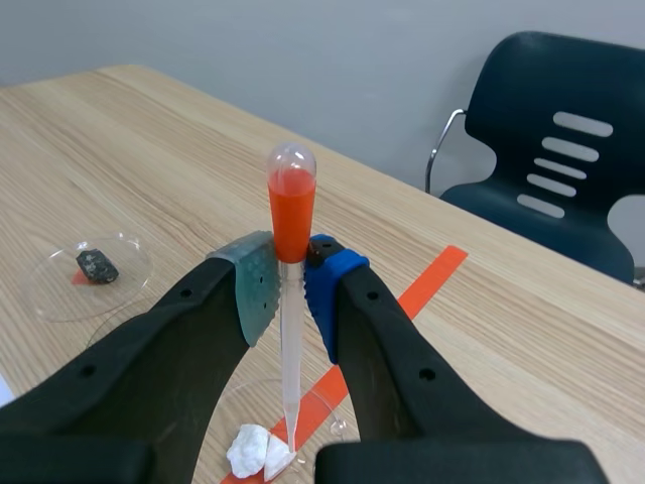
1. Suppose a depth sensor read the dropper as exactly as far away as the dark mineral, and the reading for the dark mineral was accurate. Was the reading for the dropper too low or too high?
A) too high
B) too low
A
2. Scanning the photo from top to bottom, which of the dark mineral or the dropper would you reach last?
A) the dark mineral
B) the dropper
A
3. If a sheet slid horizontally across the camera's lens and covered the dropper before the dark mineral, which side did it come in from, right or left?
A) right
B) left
A
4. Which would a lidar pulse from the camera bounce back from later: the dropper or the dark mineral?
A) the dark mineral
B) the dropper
A
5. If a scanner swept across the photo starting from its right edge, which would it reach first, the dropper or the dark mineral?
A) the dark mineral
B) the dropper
B
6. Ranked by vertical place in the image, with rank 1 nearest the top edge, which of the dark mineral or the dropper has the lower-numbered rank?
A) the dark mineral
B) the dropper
B
